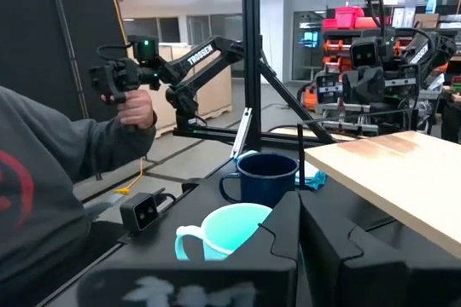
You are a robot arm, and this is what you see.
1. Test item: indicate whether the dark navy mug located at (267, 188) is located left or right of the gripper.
left
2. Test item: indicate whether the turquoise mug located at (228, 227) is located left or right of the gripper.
left
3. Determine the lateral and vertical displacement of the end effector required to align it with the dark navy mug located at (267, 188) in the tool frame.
0.6 inches left, 5.2 inches down
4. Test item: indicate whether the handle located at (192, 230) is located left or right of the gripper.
left
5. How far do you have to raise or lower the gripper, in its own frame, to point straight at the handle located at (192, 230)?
4.7 inches down
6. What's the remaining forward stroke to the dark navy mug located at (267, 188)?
approx. 10.3 inches
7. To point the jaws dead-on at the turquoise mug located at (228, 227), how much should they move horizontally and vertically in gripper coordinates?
2.3 inches left, 5.2 inches down
